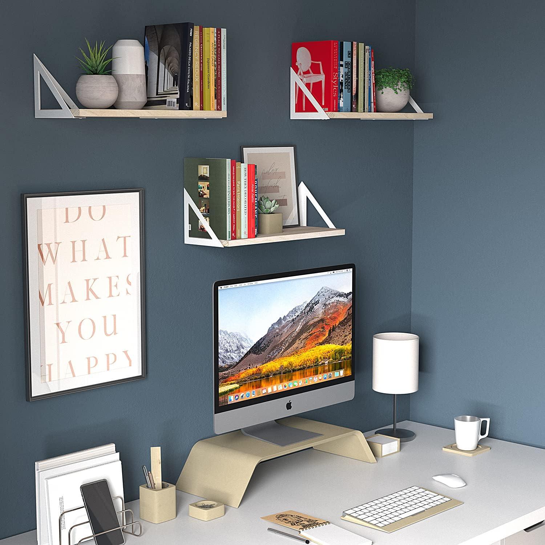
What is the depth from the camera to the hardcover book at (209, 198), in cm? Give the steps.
Edges: (206, 158), (206, 237)
True size across the view ≈ 23.0 cm
Apparent size = 237 − 158 = 79 px
Focal length ≈ 840 px
Depth = focal length × true size ÷ apparent size = 840 × 23.0 ÷ 79 = 244.6 cm
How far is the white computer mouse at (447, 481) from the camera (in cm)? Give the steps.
Edges: (433, 476), (465, 486)
True size across the view ≈ 10.3 cm
Apparent size = √((465 − 433)² + (486 − 476)²) = 34 px
Depth = focal length × true size ÷ apparent size = 840 × 10.3 ÷ 34 = 254.5 cm
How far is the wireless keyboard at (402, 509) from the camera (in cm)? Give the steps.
Edges: (342, 518), (462, 503)
True size across the view ≈ 33.7 cm
Apparent size = √((462 − 342)² + (518 − 503)²) = 121 px
Depth = focal length × true size ÷ apparent size = 840 × 33.7 ÷ 121 = 234.0 cm
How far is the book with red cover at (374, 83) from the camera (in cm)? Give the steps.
Edges: (372, 49), (374, 112)
True size across the view ≈ 21.7 cm
Apparent size = √((374 − 372)² + (112 − 49)²) = 63 px
Depth = focal length × true size ÷ apparent size = 840 × 21.7 ÷ 63 = 289.3 cm
